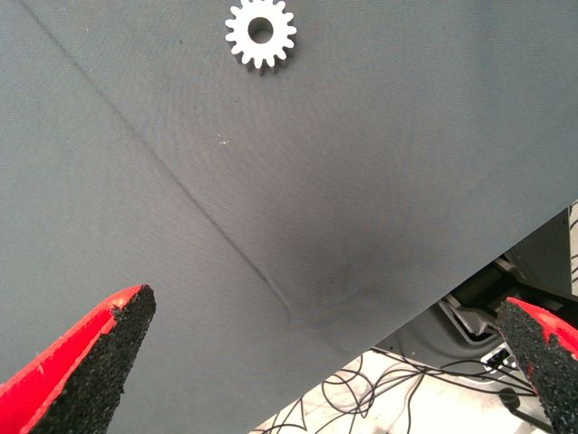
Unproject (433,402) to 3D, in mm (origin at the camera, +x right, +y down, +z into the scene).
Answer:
(487, 640, 1222)

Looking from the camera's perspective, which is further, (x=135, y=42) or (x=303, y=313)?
(x=303, y=313)

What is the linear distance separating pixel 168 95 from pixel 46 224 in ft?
0.41

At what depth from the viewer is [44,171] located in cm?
23.9

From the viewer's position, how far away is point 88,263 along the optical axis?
0.25 m

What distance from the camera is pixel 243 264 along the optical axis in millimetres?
256

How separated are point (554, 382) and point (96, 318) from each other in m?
0.10

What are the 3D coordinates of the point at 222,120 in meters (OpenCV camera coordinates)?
(-0.049, -0.068, 0.237)

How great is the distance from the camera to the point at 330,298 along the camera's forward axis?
0.26m

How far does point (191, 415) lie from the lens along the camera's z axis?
27.6 centimetres

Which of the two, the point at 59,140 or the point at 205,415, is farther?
the point at 205,415

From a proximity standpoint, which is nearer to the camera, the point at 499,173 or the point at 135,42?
the point at 135,42

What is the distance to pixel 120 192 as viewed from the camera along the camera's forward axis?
24.3cm

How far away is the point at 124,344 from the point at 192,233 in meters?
0.17

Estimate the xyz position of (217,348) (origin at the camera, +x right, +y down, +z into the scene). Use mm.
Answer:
(-59, 97, 267)

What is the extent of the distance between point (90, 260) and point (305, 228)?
15.7 centimetres

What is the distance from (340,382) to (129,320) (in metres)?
1.24

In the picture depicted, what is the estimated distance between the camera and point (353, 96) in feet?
0.78

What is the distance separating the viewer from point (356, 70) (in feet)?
0.77

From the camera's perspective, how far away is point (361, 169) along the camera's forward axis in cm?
24.6

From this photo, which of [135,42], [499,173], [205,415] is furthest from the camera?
[205,415]

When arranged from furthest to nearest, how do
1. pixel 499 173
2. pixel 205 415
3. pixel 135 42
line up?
1. pixel 205 415
2. pixel 499 173
3. pixel 135 42

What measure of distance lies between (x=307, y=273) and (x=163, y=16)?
0.645ft
